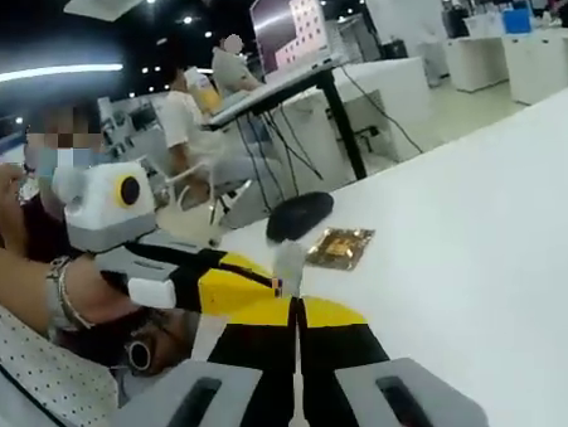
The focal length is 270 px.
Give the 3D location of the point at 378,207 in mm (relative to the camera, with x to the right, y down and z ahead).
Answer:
(118, -6, 320)

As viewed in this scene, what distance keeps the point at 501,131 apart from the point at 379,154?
178.7cm

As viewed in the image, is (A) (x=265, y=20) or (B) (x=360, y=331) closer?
(B) (x=360, y=331)

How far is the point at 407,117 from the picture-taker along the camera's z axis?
168.5 centimetres

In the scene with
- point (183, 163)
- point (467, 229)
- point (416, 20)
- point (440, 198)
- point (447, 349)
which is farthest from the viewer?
point (416, 20)

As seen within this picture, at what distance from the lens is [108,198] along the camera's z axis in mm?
175

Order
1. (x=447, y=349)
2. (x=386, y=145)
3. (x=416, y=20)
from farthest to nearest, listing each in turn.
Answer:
(x=416, y=20), (x=386, y=145), (x=447, y=349)

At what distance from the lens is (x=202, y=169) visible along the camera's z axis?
1473 mm

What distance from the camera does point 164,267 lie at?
6.89 inches

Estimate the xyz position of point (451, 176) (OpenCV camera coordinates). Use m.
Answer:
(0.219, -0.043, 0.297)

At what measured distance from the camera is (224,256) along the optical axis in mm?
201

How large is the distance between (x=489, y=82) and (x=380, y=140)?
2.033m

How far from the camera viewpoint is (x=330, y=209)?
35.6cm

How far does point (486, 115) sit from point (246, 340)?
9.138ft

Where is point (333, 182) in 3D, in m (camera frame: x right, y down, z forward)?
(0.346, -0.220, 1.849)

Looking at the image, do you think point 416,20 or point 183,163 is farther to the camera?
point 416,20

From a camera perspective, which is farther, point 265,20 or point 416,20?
point 416,20

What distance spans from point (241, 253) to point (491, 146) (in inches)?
15.87

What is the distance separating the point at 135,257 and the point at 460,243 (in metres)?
0.281

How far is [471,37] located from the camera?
193.8 centimetres

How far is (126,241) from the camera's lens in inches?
7.66

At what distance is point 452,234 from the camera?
0.226m

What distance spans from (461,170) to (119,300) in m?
0.418
